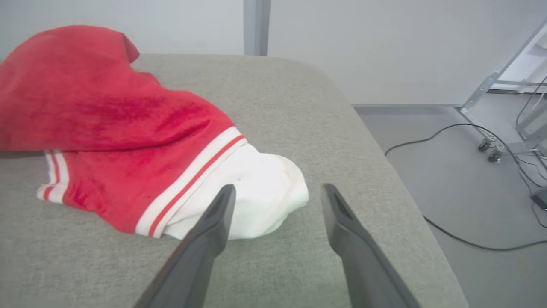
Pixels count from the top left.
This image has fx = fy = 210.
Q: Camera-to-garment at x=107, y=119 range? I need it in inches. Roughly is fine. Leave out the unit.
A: 6
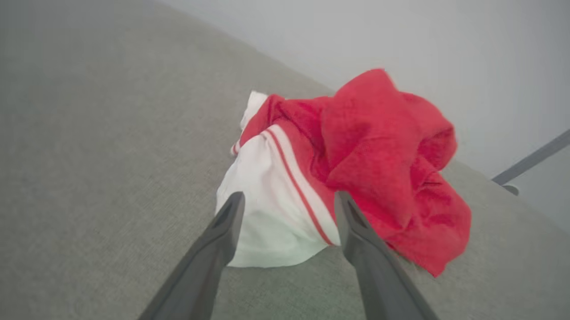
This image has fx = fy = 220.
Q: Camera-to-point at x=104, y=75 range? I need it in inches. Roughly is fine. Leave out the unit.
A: 10
